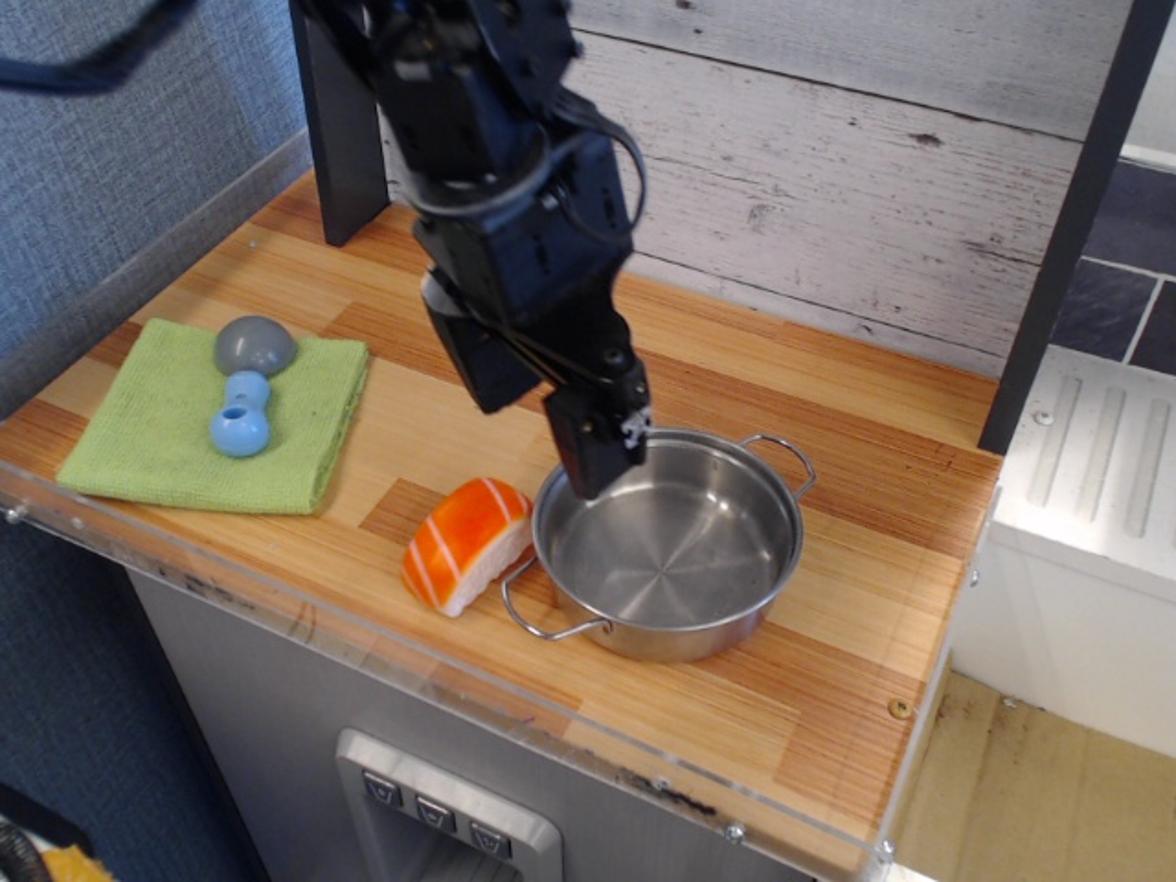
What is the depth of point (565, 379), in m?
0.319
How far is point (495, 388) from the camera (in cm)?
38.0
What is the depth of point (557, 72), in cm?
28.3
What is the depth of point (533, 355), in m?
0.332
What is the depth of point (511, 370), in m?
0.381
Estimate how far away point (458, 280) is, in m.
0.326
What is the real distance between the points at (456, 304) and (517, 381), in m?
0.044
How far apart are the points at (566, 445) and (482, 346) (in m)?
0.060
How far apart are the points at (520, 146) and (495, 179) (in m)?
0.013
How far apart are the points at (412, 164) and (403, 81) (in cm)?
2.5
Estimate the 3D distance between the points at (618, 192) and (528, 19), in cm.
6.0
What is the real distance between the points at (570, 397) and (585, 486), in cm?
3.9
